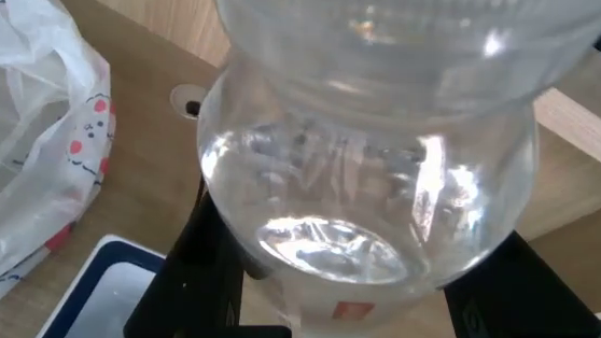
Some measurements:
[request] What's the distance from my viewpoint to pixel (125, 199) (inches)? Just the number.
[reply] 13.3
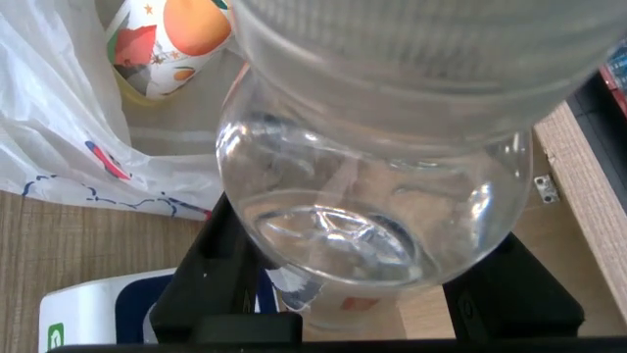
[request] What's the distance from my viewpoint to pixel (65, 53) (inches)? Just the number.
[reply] 6.3
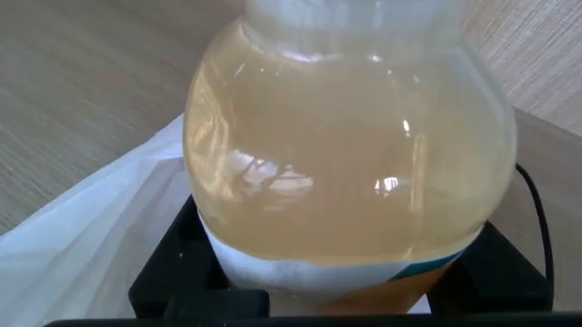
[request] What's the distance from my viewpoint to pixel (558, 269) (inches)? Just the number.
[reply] 9.9
